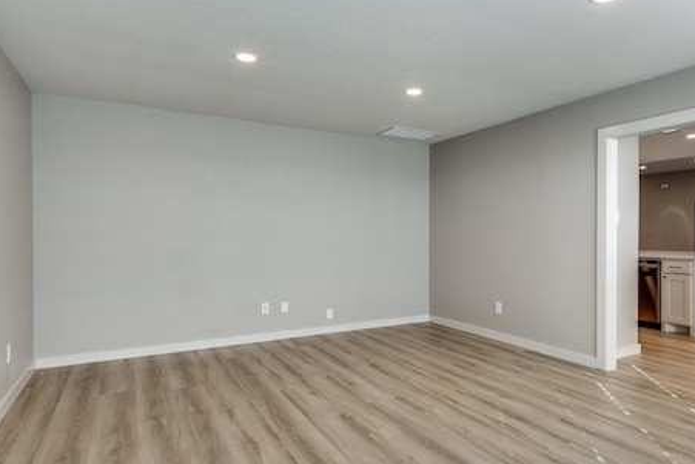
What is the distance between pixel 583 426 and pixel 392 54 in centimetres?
271

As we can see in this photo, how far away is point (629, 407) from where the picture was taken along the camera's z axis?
9.32ft

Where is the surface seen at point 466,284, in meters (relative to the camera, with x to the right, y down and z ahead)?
(1.48, 0.65, 5.32)

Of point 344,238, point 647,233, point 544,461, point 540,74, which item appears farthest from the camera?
point 647,233

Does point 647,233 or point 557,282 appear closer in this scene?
point 557,282

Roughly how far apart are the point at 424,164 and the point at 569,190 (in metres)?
2.33

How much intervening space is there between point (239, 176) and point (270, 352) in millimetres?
1892

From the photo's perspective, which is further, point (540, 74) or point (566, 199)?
point (566, 199)

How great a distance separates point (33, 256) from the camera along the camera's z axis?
13.4 ft

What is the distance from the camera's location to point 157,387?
139 inches

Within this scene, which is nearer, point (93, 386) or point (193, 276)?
point (93, 386)

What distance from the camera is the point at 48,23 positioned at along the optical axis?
9.06 feet

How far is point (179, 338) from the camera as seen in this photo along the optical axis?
4615 millimetres

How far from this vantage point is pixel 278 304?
5085 mm

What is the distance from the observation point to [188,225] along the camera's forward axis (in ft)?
15.3

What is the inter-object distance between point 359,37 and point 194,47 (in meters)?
1.09

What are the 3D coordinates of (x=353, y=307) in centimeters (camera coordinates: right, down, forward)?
(10, 95, 552)

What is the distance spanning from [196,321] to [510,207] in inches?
139

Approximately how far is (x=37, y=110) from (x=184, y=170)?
1.25 meters

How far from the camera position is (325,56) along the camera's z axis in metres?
3.11

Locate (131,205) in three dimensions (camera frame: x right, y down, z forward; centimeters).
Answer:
(-204, -25, 446)

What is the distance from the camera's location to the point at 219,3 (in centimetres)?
244

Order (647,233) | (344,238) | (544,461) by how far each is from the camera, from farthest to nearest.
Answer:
(647,233)
(344,238)
(544,461)
